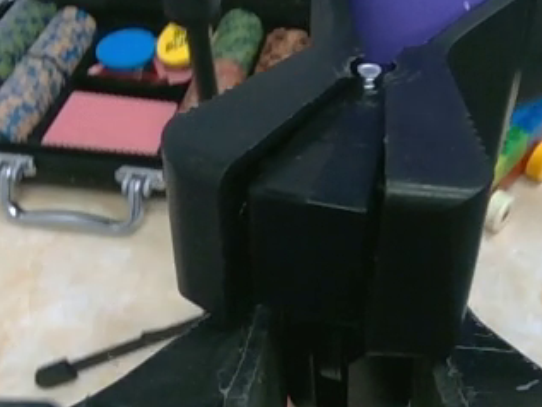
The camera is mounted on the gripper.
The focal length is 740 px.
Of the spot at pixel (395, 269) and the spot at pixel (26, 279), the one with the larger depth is the spot at pixel (26, 279).
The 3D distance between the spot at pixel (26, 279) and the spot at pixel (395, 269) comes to 46 cm.
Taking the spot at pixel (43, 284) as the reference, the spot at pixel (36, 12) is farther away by 15 cm.
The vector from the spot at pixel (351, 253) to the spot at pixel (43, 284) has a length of 45 cm.
